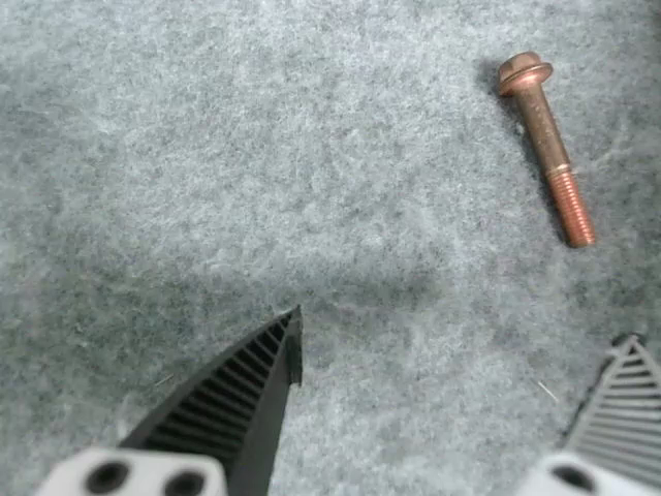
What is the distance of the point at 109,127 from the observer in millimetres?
181

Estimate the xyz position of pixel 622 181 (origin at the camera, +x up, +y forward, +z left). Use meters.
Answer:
(0.025, 0.181, -0.113)

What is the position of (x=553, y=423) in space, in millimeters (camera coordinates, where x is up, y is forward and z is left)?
(-59, 156, -74)

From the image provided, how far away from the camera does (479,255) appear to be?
171 millimetres

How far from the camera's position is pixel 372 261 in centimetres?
17.0

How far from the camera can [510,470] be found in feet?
0.499

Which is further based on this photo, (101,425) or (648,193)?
(648,193)

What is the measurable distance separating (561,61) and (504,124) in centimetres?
4.1

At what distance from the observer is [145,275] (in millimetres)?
165

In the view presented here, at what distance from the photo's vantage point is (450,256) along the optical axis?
171 millimetres

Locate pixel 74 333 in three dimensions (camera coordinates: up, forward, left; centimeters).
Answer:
(-3.0, 15.9, 8.7)

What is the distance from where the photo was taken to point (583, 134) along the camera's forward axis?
0.612 feet

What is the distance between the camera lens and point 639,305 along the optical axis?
16.8 cm

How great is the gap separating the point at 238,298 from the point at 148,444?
85 millimetres

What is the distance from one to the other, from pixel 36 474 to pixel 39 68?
0.495 feet

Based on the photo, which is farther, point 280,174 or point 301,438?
point 280,174

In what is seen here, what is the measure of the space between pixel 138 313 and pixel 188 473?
101mm

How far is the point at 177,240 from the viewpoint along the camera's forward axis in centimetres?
16.9

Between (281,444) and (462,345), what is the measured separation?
0.069m

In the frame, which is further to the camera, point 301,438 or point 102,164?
point 102,164

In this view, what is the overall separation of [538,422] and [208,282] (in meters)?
0.122
